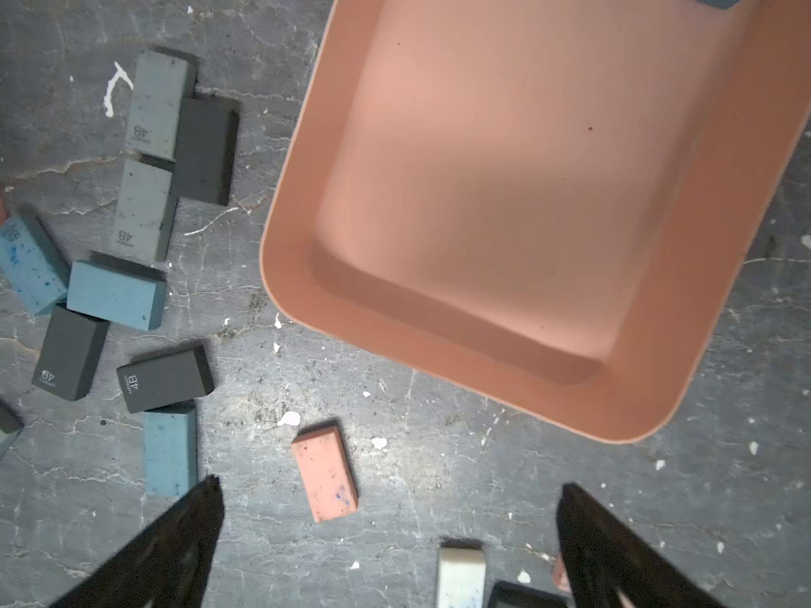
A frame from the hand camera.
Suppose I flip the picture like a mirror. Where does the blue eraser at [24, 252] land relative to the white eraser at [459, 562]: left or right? right
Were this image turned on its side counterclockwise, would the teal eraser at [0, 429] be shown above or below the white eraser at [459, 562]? below
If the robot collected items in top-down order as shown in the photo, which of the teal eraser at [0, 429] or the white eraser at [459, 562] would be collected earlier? the teal eraser
